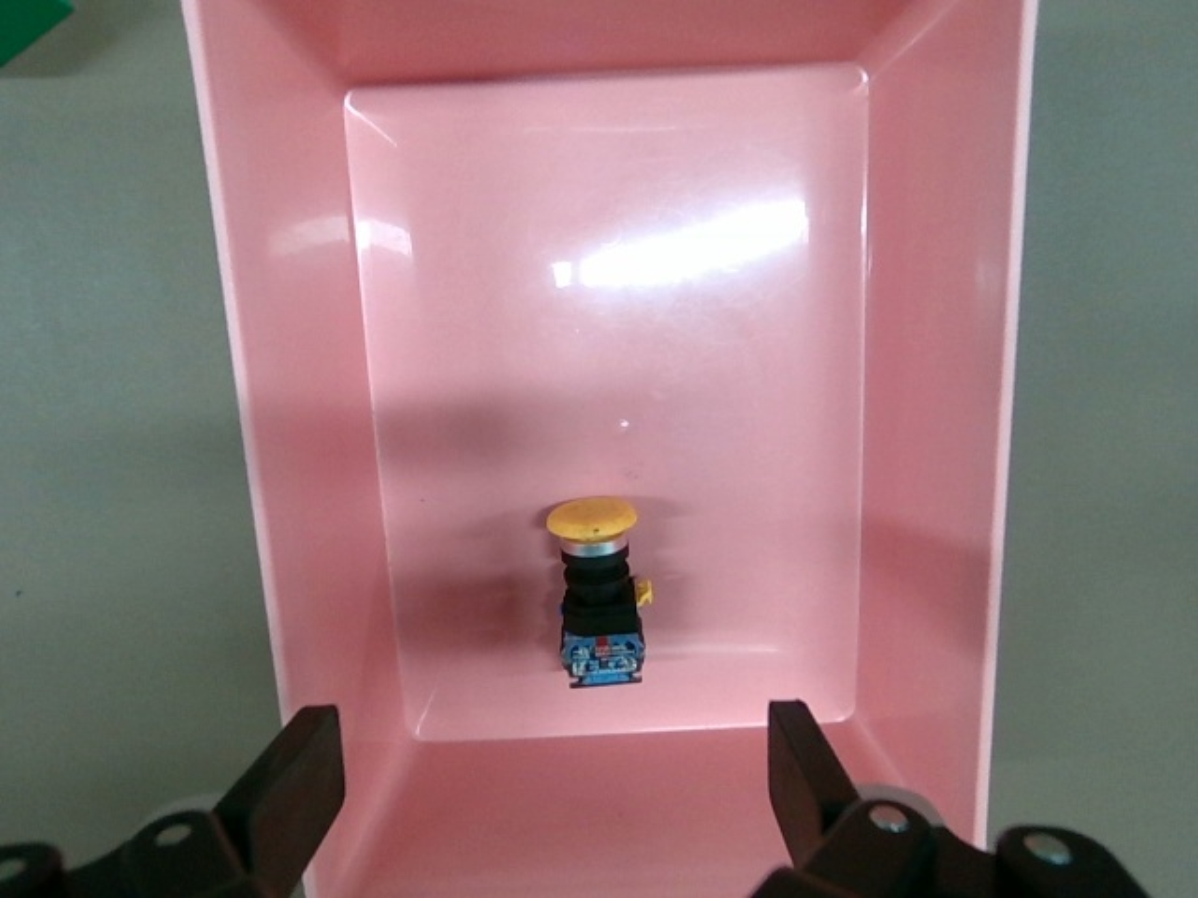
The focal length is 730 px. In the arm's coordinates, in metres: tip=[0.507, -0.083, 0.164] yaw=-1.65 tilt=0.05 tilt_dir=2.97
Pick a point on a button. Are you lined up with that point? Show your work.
Button: pixel (594, 595)
Going straight down, the gripper lands at: (574, 543)
Gap right in the picture ~ 0.008 m
Gap up in the picture ~ -0.025 m
Picture right, in the arm's axes = (cos(yaw), sin(yaw)) = (cos(-1.65), sin(-1.65)) = (-0.079, -0.997)
Picture up, in the arm's axes = (-sin(yaw), cos(yaw)) = (0.997, -0.079)
Move = gap right * picture right + gap up * picture up = 0.008 * (-0.079, -0.997) + (-0.025) * (0.997, -0.079) = (-0.026, -0.006) m
Target = tip + move = (0.507, -0.083) + (-0.026, -0.006) = (0.481, -0.089) m
Distance to move = sqrt((-0.026)**2 + (-0.006)**2) = 0.027 m
Lined up (within 0.02 m)? 0.027 >= 0.02, so no
